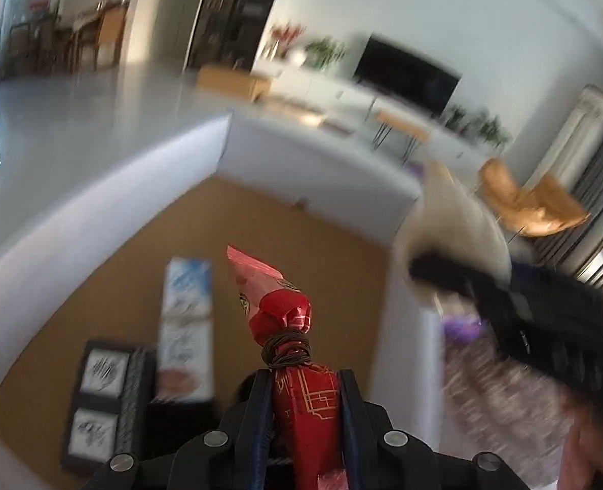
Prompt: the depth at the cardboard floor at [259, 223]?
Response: approximately 0.415 metres

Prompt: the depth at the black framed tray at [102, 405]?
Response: approximately 0.166 metres

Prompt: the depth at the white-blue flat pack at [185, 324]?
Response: approximately 0.251 metres

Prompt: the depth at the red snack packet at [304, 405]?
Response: approximately 0.094 metres

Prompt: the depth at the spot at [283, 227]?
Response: approximately 0.422 metres

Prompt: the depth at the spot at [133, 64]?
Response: approximately 3.072 metres

